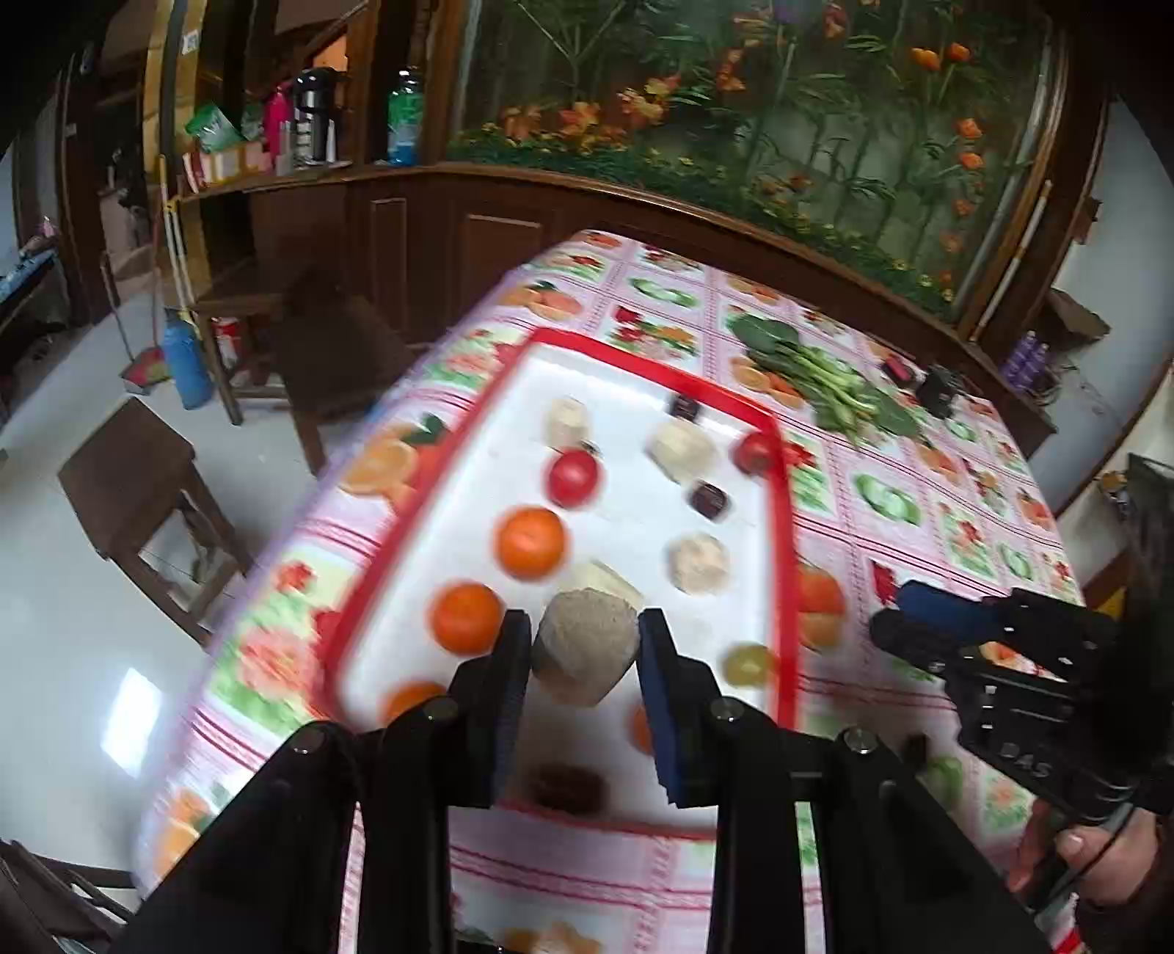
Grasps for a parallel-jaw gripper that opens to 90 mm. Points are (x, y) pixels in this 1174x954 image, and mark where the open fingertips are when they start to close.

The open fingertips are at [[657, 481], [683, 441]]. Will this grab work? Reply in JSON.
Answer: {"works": true}

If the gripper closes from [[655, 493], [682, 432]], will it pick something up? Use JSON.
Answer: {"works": true}

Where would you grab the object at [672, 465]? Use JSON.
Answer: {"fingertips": [[649, 439], [694, 486]]}

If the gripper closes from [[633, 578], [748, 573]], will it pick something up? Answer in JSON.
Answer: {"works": true}

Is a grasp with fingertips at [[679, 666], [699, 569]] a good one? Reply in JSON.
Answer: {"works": false, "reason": "finger_hits_object"}

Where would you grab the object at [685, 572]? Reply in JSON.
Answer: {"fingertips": [[652, 565], [732, 575]]}

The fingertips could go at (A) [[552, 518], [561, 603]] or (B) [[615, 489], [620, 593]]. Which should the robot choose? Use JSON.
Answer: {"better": "A", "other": "misses"}

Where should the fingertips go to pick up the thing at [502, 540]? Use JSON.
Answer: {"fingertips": [[473, 545], [583, 569]]}

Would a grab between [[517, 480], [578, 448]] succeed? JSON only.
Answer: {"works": false, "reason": "slips"}

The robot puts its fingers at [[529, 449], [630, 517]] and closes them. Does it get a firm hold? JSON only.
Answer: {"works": true}

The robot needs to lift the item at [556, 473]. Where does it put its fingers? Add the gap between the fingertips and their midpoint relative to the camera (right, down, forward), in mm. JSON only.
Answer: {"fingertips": [[510, 464], [632, 509]], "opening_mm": 75, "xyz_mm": [-6, -11, 256]}

